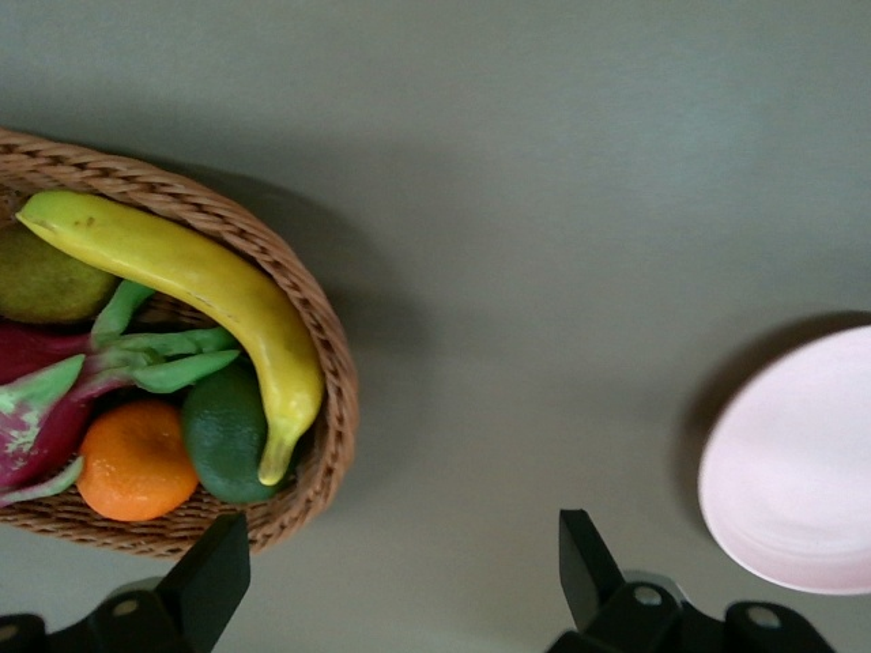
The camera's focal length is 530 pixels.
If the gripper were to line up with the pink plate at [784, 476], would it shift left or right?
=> right
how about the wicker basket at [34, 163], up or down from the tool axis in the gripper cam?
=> up
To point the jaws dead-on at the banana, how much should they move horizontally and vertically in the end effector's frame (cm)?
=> left 15.2; up 9.3
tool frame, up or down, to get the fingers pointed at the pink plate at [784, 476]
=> down
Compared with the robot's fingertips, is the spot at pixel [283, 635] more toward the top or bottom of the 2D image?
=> bottom
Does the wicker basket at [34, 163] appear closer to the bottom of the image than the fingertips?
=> no
